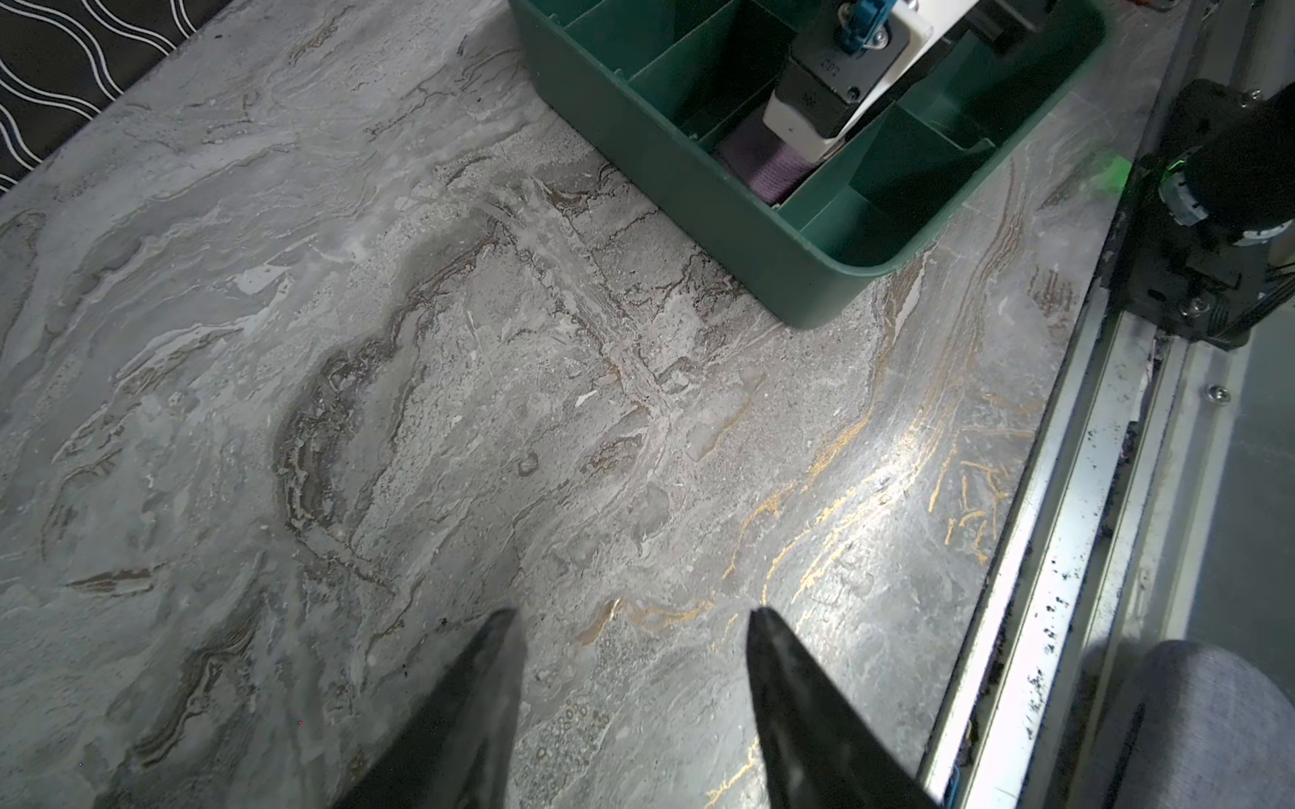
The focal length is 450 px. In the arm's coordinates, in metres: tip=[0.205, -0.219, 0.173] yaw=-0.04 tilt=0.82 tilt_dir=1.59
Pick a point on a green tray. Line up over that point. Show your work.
Green tray: pixel (654, 74)
Spot straight below the gripper: (651, 591)
Offset right in the image: about 0.008 m
Offset up in the image: about 0.287 m
Image right, in the arm's axes = (cos(yaw), sin(yaw)) = (cos(-0.04), sin(-0.04)) = (0.999, -0.040)
Image up, in the arm's axes = (-sin(yaw), cos(yaw)) = (0.040, 0.999)
Move = offset right * image right + offset up * image up = 0.008 * (0.999, -0.040) + 0.287 * (0.040, 0.999) = (0.019, 0.286) m
New position = tip + move = (0.205, -0.219) + (0.019, 0.286) = (0.224, 0.067) m
Distance to move = sqrt(0.019^2 + 0.286^2) = 0.287 m
Lined up before the move (within 0.02 m)? 0.287 >= 0.02, so no
